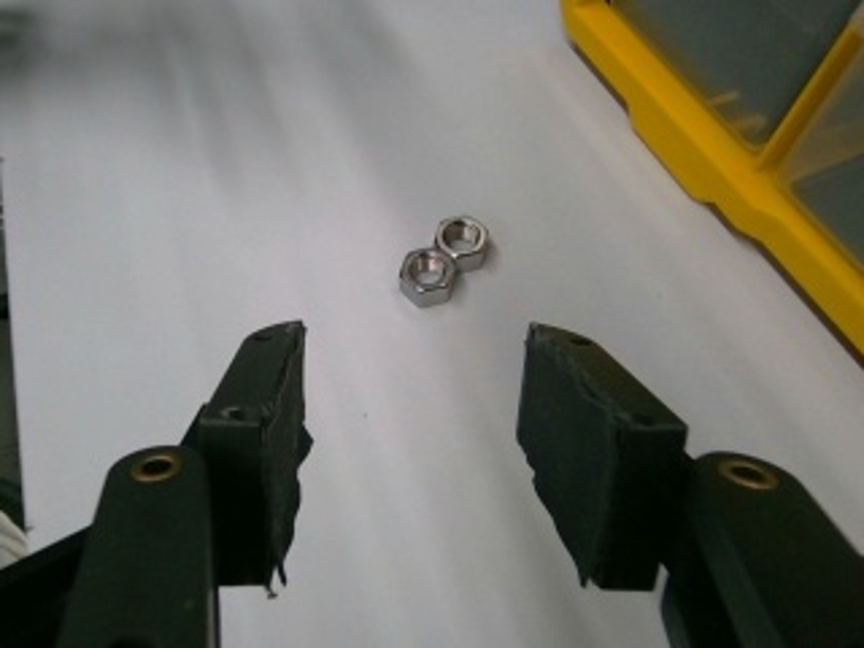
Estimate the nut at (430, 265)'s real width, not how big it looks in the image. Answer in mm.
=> I'd say 21 millimeters.
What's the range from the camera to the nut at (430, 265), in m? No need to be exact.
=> Approximately 0.24 meters.
